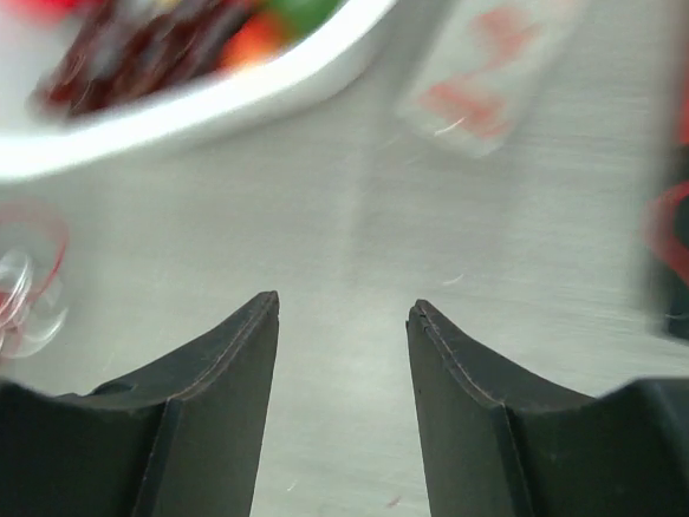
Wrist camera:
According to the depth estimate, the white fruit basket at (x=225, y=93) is 192 mm from the camera.
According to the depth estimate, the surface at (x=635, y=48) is 293 mm from the camera.
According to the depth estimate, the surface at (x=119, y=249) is 358 mm from the camera.
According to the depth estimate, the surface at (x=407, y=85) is 294 mm from the camera.
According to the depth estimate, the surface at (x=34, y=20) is 303 mm from the camera.
